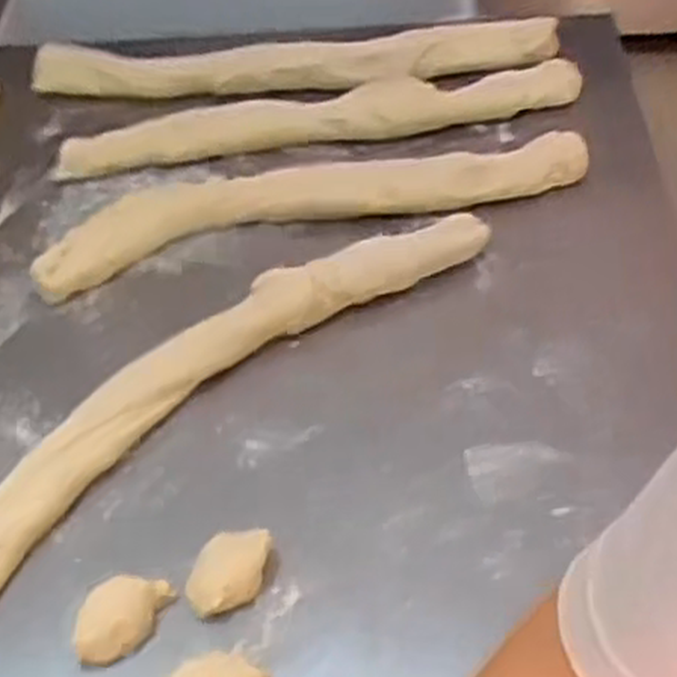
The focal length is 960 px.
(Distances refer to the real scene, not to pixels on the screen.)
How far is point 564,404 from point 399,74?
38.4 cm

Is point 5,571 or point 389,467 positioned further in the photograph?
point 389,467

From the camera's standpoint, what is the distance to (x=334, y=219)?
2.815 feet

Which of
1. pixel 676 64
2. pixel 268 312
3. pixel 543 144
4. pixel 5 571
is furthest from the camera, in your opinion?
pixel 676 64

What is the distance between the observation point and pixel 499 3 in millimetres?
2173

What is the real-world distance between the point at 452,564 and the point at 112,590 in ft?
0.738

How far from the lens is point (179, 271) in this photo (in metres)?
0.828

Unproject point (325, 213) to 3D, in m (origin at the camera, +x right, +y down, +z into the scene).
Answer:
(-0.012, -0.107, 0.858)

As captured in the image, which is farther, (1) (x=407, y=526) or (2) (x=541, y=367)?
(2) (x=541, y=367)

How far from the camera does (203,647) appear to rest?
60.3cm

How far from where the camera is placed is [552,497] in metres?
0.661

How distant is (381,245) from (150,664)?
1.230 feet

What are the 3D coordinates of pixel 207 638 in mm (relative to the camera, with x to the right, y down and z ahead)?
(-85, 195, 606)

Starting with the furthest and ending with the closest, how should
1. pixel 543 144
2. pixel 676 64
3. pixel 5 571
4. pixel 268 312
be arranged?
pixel 676 64
pixel 543 144
pixel 268 312
pixel 5 571

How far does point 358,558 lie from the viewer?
0.643 metres

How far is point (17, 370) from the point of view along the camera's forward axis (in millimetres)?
767

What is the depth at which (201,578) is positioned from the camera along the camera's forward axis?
615mm

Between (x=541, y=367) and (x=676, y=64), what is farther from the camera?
(x=676, y=64)

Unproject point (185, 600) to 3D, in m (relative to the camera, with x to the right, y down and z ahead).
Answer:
(-0.100, 0.171, 0.612)

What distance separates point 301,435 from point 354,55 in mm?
419

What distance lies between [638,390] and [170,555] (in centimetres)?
36.2

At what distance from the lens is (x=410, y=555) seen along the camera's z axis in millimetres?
644

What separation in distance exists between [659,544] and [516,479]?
0.386m
